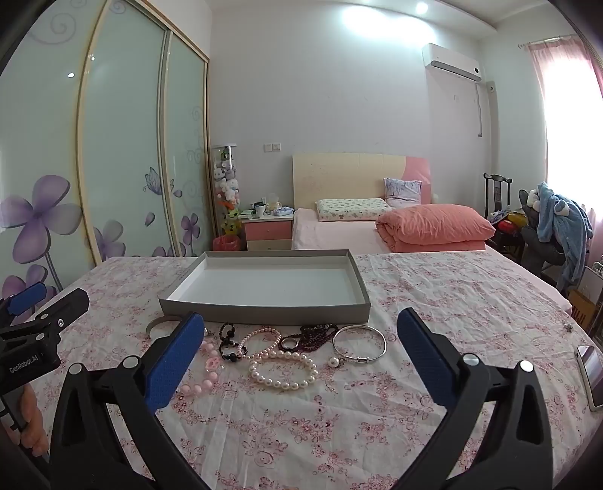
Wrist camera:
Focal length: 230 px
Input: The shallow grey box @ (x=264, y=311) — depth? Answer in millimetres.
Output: 307 millimetres.
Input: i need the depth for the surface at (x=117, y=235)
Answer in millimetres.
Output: 980 millimetres.
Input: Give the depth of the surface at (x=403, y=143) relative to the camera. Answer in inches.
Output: 85.1 inches.
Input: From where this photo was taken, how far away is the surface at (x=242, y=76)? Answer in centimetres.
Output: 192.1 centimetres.
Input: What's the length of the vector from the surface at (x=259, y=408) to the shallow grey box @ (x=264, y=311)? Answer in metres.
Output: 0.139 metres.
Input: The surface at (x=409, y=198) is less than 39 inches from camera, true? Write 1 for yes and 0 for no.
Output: 0
